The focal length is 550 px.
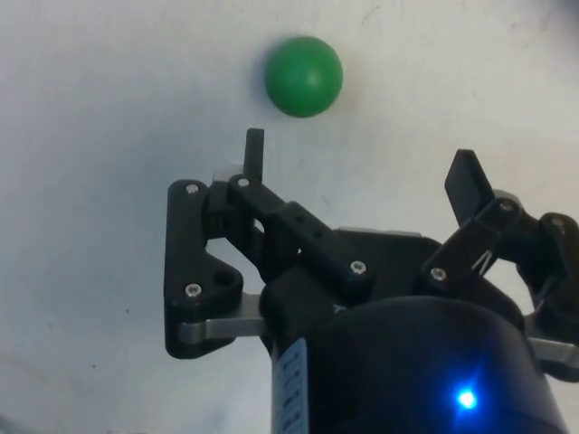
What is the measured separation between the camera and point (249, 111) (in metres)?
0.35

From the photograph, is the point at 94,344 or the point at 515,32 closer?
the point at 515,32

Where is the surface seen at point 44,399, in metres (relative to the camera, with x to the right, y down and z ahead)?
(-0.240, 0.168, 0.540)

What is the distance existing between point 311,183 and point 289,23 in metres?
0.11

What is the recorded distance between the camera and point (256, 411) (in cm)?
54.8

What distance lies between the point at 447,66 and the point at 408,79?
0.076 feet

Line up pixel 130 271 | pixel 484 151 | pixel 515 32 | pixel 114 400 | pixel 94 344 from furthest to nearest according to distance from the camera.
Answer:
pixel 114 400 > pixel 94 344 > pixel 130 271 > pixel 484 151 > pixel 515 32

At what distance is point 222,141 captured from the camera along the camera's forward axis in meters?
0.36

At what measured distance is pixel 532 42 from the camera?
1.038 ft

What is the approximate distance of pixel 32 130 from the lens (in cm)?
35.7

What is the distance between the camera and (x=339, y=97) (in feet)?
1.11

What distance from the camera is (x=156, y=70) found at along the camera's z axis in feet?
1.08

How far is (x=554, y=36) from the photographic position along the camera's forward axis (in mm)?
314

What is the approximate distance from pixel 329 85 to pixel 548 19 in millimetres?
129

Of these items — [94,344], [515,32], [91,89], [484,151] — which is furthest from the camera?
[94,344]

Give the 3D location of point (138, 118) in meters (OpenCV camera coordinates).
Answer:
(-0.096, -0.068, 0.350)

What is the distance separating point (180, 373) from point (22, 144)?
25.4 cm

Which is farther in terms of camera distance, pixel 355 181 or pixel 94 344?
pixel 94 344

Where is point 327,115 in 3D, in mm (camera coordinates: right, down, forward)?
(23, -70, 347)

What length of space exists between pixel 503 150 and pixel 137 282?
0.948 feet

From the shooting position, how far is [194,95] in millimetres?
339

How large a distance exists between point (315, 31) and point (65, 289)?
287mm

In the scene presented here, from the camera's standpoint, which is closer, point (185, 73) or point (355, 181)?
point (185, 73)
